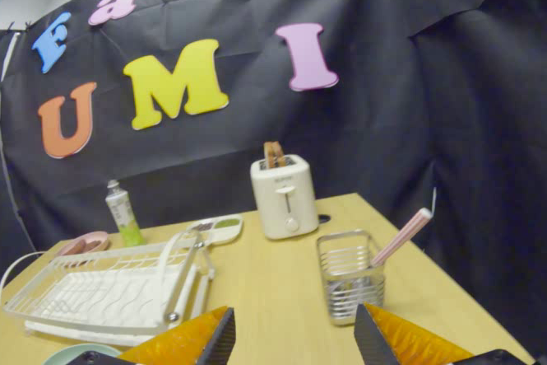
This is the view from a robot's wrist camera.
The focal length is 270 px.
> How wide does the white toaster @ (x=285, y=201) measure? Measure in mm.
120 millimetres
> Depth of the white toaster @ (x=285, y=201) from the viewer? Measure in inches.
20.6 inches
